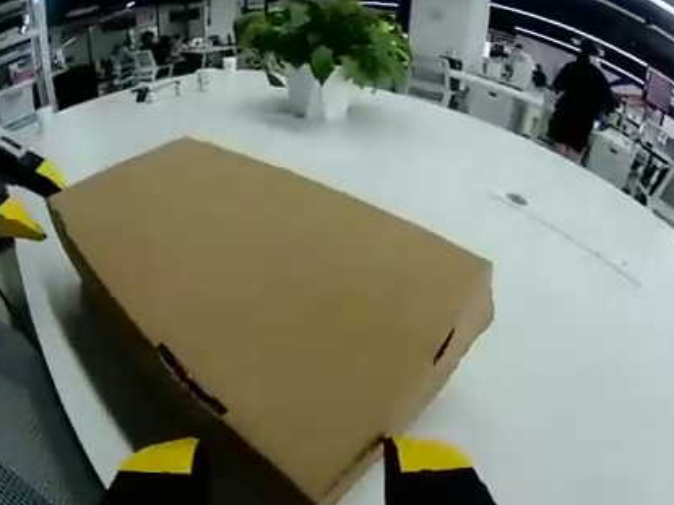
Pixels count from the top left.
Operator: If you measured straight from point column 319, row 207 to point column 481, row 439 with a ruler, what would you get? In centimeters, please. Roughly is fine. Just the number.
Robot: 18
Operator: From where this photo was taken, how far away is point column 319, row 207? In centimeters, please. Roughly is fine. Just the number.
Robot: 21
Operator: Order point column 481, row 439 and point column 259, row 325 by distance to the camera: which is closest?
Robot: point column 259, row 325
Operator: What's the z-distance of point column 78, row 163 from the camera? In centimeters, please. Roughly is fine. Just the number.
Robot: 51
Operator: Camera-wise, point column 473, row 38 or point column 80, row 435, which is closer?
Robot: point column 80, row 435
Operator: please estimate depth for point column 470, row 494
In centimeters, please. Roughly is fine. Just the number.
Robot: 7
